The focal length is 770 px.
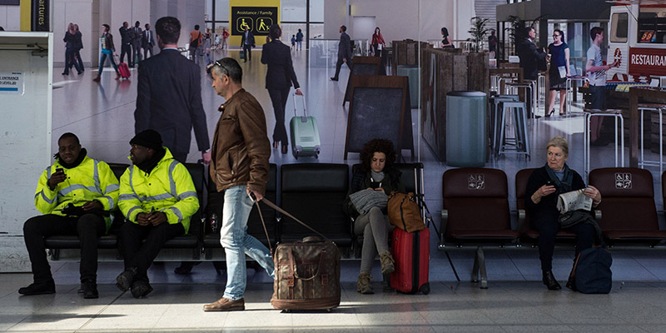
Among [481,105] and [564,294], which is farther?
[481,105]

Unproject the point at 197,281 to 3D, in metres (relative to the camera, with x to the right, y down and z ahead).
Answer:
(-1.04, 0.89, 5.95)

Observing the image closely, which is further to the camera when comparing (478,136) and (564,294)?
(478,136)

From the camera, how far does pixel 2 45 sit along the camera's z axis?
242 inches

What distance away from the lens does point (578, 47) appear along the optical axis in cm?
648

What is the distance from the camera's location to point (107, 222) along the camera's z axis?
5.55 meters

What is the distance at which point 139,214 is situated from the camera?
5.34 metres

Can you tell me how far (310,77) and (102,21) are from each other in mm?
1772

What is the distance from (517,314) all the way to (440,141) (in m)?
2.05

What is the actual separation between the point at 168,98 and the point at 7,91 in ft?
4.17

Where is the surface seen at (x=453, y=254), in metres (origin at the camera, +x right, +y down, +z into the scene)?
(0.97, 0.71, 6.21)

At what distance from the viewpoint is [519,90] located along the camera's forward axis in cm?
650

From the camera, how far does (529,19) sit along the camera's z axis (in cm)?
640

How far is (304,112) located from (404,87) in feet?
2.79

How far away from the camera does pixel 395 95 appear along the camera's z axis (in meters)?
6.34

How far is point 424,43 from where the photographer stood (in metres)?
6.27

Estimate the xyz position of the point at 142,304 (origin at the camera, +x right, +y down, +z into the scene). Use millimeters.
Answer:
(-1252, 906, 5066)

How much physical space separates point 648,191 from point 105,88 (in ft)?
14.7

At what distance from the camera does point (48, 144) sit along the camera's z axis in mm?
6035

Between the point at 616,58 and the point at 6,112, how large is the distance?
5.09 metres
